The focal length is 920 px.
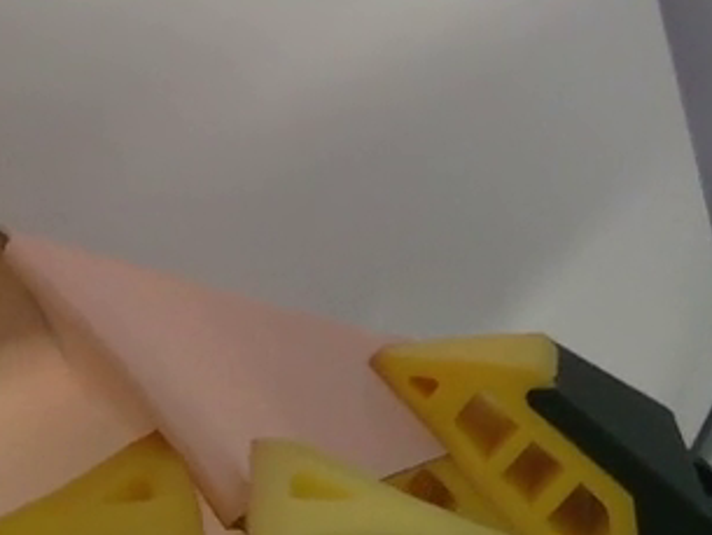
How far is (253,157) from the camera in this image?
0.303m

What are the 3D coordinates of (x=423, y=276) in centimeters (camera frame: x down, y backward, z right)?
(0.3, -38.6, 2.6)

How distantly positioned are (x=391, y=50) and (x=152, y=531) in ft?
1.046

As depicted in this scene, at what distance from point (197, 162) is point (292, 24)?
0.072m

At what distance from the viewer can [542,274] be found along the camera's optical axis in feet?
1.563

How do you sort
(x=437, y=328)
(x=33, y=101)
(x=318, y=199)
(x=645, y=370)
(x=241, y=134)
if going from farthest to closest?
(x=645, y=370), (x=437, y=328), (x=318, y=199), (x=241, y=134), (x=33, y=101)

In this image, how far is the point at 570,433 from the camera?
178 mm

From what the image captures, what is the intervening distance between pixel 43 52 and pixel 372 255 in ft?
0.529

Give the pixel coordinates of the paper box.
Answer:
(250, 379)

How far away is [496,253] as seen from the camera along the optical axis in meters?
0.439

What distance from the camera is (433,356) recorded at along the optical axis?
0.189 metres

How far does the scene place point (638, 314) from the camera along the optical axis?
0.579 meters

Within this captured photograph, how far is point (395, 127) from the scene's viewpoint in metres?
0.374

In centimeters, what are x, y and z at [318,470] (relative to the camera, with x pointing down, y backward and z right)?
(1.8, -8.6, -0.4)

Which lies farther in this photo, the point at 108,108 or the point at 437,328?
the point at 437,328

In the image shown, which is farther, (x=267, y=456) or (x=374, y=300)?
(x=374, y=300)

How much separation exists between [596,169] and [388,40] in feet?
0.680

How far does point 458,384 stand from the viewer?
18.4 centimetres
